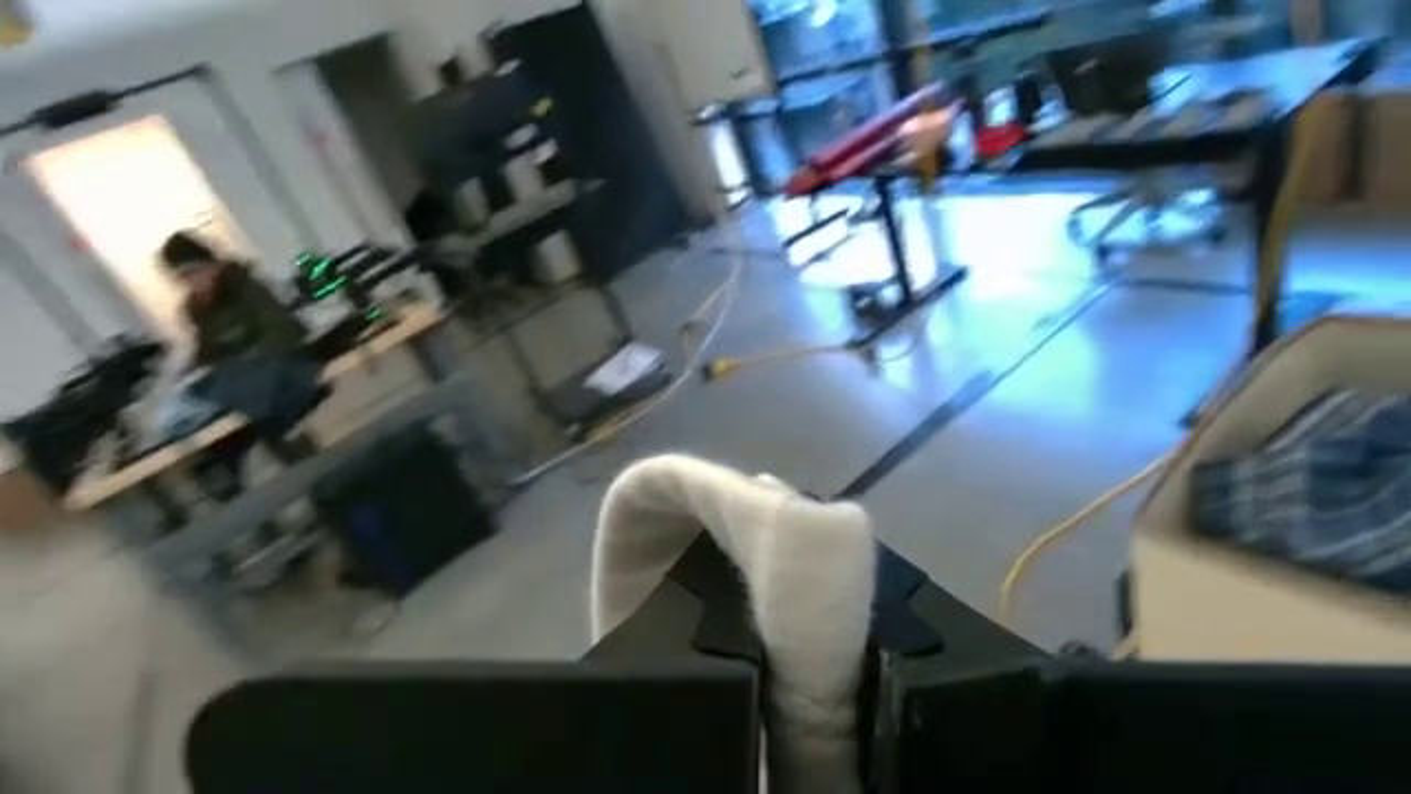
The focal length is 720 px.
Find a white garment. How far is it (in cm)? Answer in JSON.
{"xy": [796, 541], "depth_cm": 7.4}
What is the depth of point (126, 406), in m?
2.713
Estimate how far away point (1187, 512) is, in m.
0.469
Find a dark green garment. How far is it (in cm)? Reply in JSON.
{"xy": [243, 323], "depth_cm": 271.7}
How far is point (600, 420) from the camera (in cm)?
322.5
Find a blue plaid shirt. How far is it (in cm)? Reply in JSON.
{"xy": [1306, 499], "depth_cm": 43.8}
